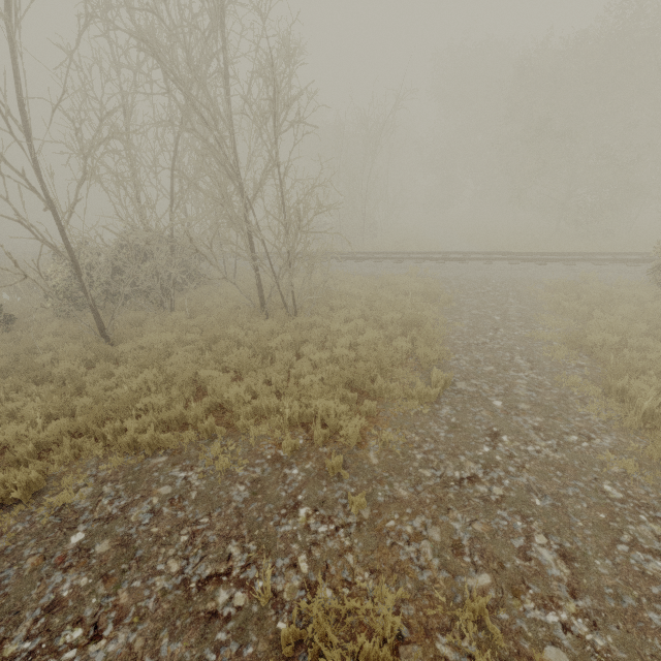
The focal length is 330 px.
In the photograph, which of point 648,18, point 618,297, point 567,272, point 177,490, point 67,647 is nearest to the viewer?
point 67,647

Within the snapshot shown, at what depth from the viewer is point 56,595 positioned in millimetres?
3727

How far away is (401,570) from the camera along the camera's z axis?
12.2 feet

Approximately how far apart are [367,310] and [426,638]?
8.61 m

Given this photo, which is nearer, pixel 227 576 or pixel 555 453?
pixel 227 576

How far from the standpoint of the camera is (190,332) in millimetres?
10461

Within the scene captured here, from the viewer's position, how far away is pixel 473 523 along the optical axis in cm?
420

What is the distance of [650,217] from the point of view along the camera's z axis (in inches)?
1133

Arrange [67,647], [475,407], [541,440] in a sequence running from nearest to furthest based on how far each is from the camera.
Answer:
[67,647] → [541,440] → [475,407]

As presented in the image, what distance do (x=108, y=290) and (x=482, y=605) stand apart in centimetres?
1475

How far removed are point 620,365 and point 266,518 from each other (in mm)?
7175

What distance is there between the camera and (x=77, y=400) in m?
7.15

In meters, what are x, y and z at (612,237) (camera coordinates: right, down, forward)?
(16.89, -5.59, 19.77)

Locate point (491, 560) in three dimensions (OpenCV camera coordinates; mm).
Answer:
(1830, 2618, 3766)

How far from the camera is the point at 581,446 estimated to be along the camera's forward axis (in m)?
5.27

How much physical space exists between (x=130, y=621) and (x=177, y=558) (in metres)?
0.67

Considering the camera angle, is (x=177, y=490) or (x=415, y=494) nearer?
(x=415, y=494)

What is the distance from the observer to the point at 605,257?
14633mm

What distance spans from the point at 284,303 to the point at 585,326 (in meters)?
9.03

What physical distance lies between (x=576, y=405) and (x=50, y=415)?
10.5 m

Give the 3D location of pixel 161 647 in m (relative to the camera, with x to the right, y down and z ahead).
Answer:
(-1.65, 3.09, 3.22)

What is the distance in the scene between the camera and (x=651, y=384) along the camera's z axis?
6.28m

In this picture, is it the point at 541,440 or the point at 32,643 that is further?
the point at 541,440
